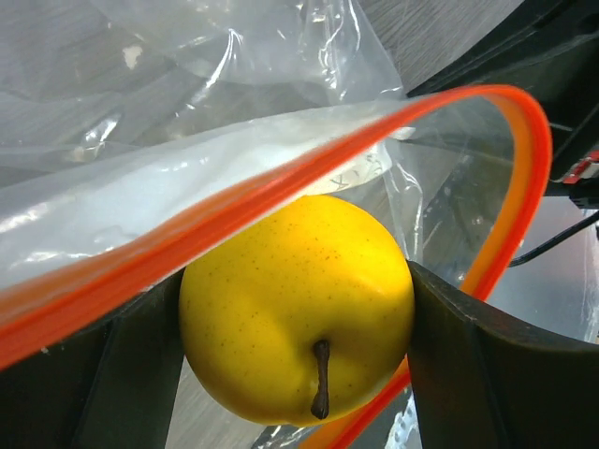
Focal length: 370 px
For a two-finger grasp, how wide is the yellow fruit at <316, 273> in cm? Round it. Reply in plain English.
7 cm wide.
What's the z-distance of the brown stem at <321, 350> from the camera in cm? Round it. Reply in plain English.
10 cm from the camera.
